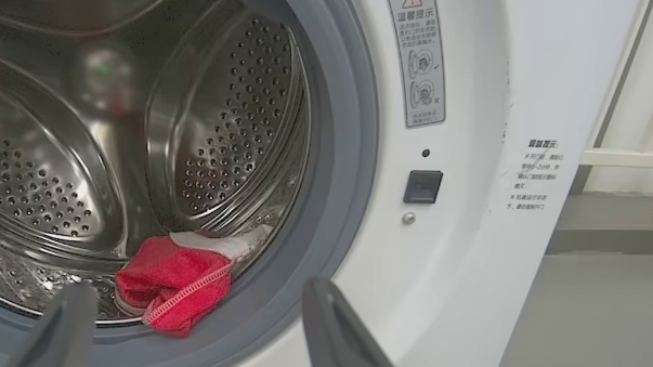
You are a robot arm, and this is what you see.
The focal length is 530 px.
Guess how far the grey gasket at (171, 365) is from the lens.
Its depth is about 364 millimetres.
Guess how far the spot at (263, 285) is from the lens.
Its depth is about 394 millimetres.
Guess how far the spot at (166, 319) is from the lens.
Its depth is about 390 millimetres.
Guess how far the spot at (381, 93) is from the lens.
Its depth is about 351 millimetres.
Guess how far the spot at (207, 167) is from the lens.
Its depth is about 691 millimetres.
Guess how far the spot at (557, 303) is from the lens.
Its depth is about 1354 millimetres.
